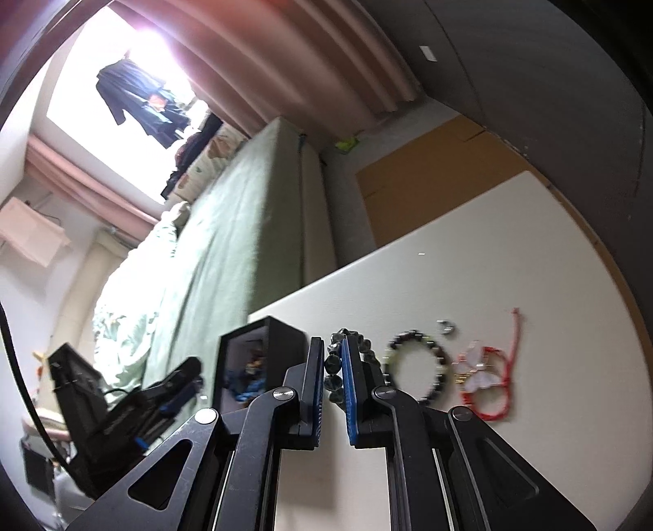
* **point <183, 349> camera depth:** 518 millimetres
* **point <268, 201> camera distance:** 654 millimetres
* **point <460, 359> depth from viewpoint:** 171 millimetres
* **closer to camera (point <253, 115> vs point <403, 178>):** point <403, 178>
* **d(point <460, 359>, point <253, 115>):** 1614 millimetres
* **camera depth of point <323, 215>:** 946 millimetres
* **Distance (point <183, 349>, point <323, 215>):** 682 millimetres
